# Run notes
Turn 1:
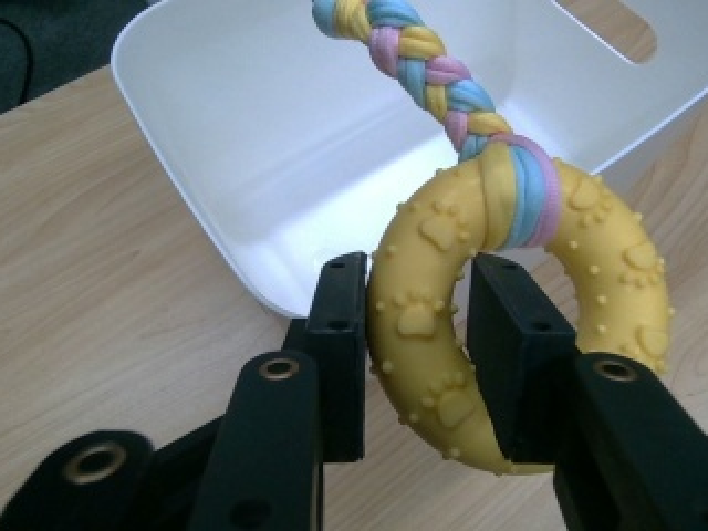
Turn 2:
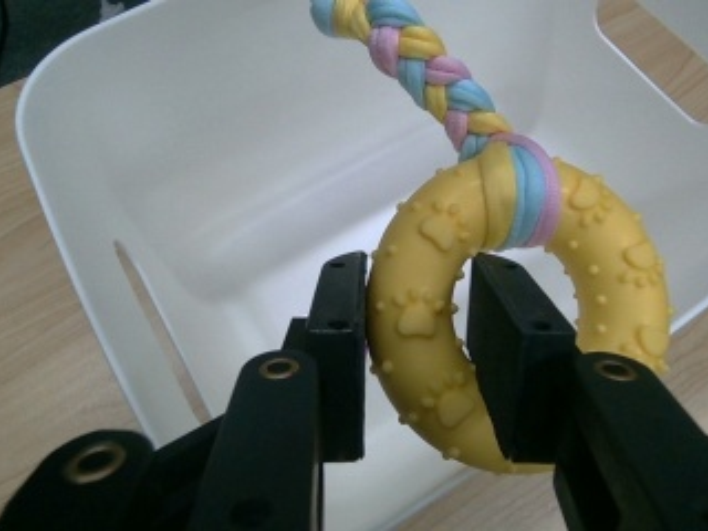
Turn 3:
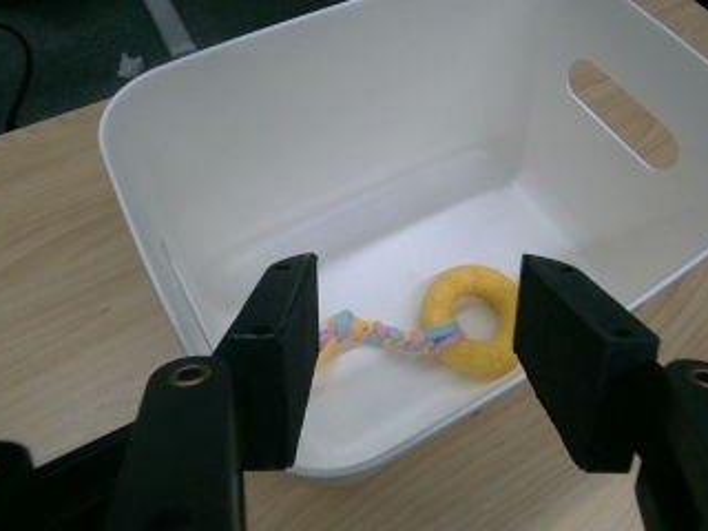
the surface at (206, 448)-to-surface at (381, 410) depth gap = 223 mm.
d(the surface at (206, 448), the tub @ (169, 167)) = 200 mm.
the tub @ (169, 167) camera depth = 230 mm.
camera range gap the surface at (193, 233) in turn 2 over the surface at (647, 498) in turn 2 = 211 mm.
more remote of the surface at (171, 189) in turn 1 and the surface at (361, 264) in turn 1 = The surface at (171, 189) in turn 1.
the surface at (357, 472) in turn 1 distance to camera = 273 mm.
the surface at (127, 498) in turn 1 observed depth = 53 mm.
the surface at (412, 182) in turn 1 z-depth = 346 mm.
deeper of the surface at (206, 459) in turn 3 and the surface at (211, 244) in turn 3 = The surface at (211, 244) in turn 3.
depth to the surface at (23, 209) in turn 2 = 302 mm.
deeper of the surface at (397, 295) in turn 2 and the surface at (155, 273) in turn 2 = The surface at (155, 273) in turn 2.
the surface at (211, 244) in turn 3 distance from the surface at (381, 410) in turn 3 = 140 mm.
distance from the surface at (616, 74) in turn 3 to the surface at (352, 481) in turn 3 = 270 mm.
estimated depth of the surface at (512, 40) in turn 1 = 343 mm.
